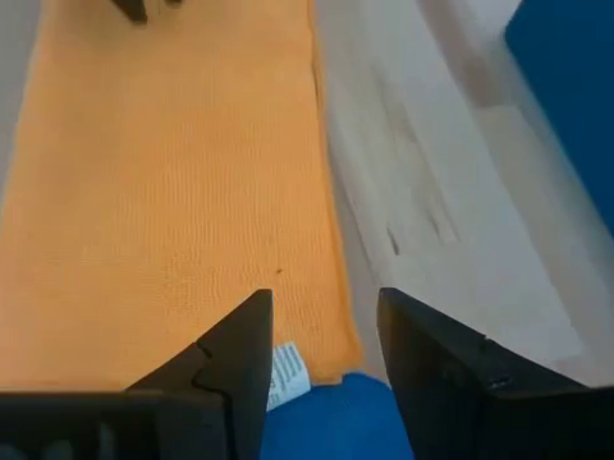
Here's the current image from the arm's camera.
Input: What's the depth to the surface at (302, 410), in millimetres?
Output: ~161 millimetres
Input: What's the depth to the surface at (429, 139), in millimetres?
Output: ~231 millimetres
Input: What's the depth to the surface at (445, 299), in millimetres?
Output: ~196 millimetres
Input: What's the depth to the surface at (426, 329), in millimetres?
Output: ~80 millimetres
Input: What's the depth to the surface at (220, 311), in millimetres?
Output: ~169 millimetres
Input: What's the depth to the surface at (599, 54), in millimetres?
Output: ~226 millimetres
